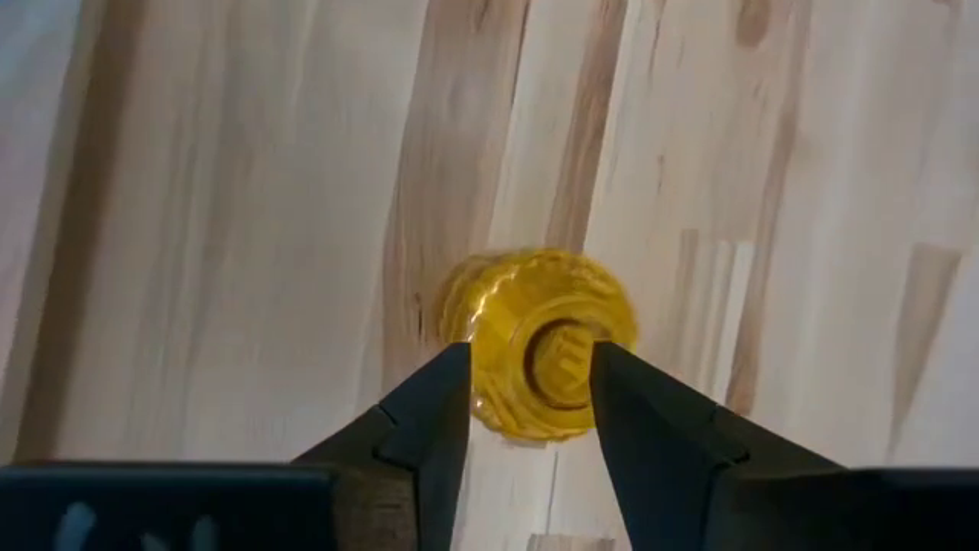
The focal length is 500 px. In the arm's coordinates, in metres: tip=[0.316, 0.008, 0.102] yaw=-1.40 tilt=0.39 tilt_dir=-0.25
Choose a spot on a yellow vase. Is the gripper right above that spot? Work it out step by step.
Yellow vase: at (531, 303)
Going straight down, the gripper lands at: (519, 353)
Offset right in the image ≈ 0.004 m
Offset up in the image ≈ 0.012 m
Image right, in the arm's axes = (cos(yaw), sin(yaw)) = (cos(-1.40), sin(-1.40)) = (0.170, -0.985)
Image up, in the arm's axes = (-sin(yaw), cos(yaw)) = (0.985, 0.170)
Move = offset right × image right + offset up × image up = 0.004 × (0.170, -0.985) + 0.012 × (0.985, 0.170) = (0.013, -0.002) m
Target = tip + move = (0.316, 0.008) + (0.013, -0.002) = (0.329, 0.006) m
Distance to move = √(0.013² + (-0.002)²) = 0.013 m
Lined up (within 0.02 m)? 0.013 < 0.02, so yes
